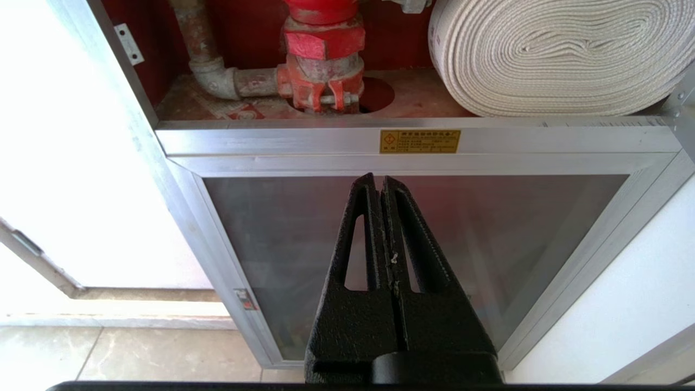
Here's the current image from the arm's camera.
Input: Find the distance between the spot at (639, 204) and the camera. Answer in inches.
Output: 19.3
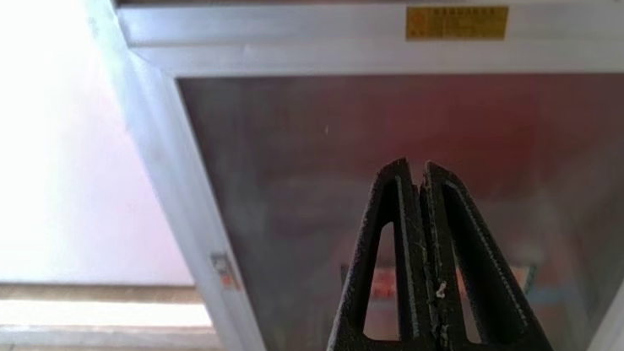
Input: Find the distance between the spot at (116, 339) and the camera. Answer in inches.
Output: 52.4
